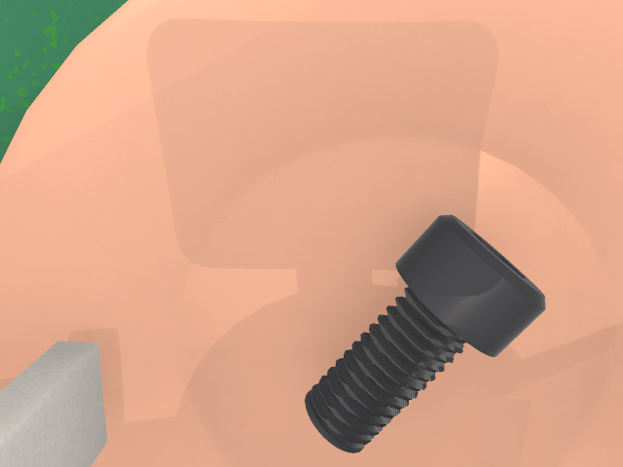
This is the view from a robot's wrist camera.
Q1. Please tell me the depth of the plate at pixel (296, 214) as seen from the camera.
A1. 0.110 m

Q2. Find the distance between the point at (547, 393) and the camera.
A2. 0.117 m

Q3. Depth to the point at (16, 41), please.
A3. 0.108 m

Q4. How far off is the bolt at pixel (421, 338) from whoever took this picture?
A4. 0.096 m

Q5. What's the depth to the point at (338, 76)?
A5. 0.096 m

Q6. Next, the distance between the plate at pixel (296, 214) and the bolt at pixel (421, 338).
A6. 0.035 m

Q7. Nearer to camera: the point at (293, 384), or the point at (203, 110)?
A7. The point at (203, 110)

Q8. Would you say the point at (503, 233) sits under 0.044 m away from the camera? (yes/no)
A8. No

